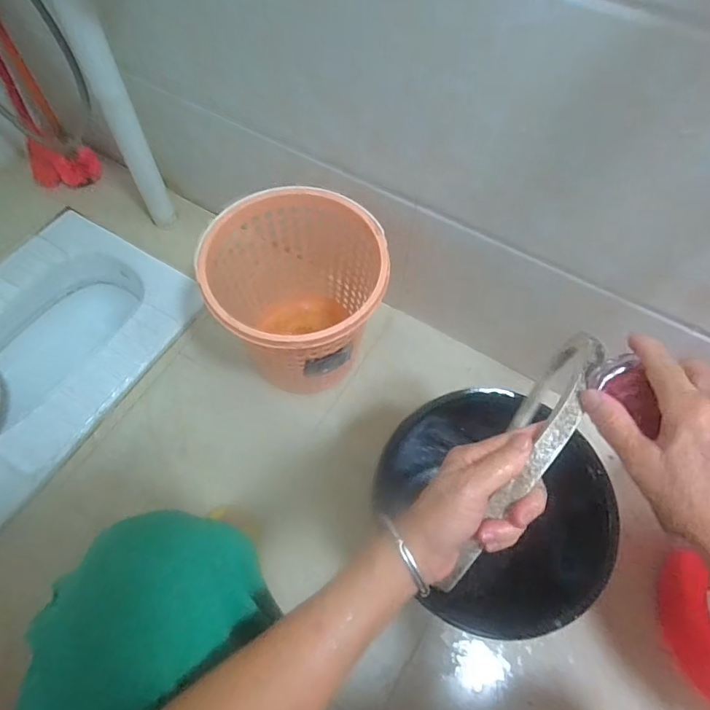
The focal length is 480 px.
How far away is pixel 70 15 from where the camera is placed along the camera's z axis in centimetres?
70.1

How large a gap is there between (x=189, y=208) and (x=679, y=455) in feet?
3.33

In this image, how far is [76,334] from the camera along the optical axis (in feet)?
3.59

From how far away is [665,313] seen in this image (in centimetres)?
60.4

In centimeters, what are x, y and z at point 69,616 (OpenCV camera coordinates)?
(-17.9, 16.4, 30.3)

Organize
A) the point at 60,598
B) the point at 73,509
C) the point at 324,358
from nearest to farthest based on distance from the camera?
1. the point at 60,598
2. the point at 324,358
3. the point at 73,509

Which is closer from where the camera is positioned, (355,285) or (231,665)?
(231,665)

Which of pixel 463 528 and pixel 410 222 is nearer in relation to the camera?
pixel 463 528

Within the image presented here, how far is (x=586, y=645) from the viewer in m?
0.71

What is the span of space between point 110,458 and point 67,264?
0.48 metres

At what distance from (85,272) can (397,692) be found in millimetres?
1016

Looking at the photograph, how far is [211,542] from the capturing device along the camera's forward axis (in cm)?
32.6

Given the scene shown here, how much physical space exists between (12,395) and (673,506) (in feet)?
3.82

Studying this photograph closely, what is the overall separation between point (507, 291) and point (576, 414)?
457 mm

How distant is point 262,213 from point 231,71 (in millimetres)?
208

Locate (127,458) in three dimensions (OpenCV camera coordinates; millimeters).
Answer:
(-393, 179, 832)

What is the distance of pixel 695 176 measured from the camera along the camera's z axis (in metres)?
0.48

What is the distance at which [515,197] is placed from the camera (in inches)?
24.02

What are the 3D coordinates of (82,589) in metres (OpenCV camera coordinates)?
(-0.175, 0.150, 0.309)

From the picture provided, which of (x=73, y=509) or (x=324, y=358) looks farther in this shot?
(x=73, y=509)

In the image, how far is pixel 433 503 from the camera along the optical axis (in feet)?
1.03

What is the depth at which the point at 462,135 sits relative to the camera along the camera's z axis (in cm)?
57.7

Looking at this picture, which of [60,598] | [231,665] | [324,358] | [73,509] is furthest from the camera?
[73,509]
